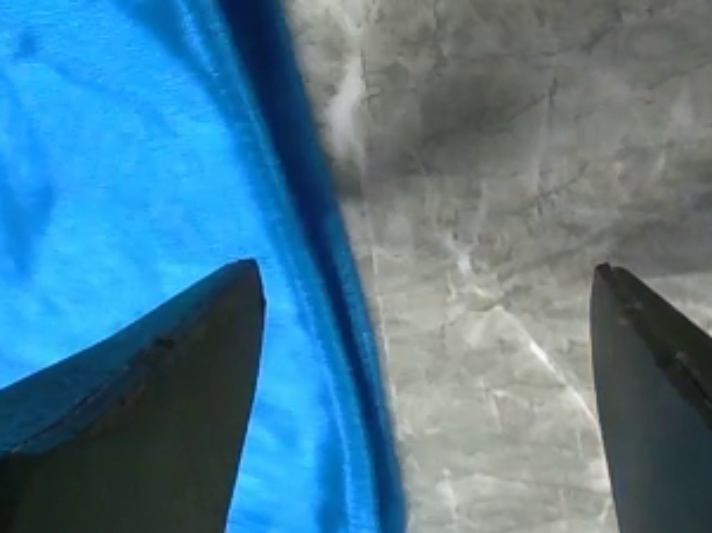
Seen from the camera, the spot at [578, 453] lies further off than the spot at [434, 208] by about 5 cm.
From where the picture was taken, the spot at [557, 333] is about 17 cm away.
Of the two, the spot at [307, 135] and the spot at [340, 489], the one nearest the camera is the spot at [307, 135].
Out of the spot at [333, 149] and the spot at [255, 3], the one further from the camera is the spot at [333, 149].
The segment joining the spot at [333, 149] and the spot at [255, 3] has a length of 3 cm.
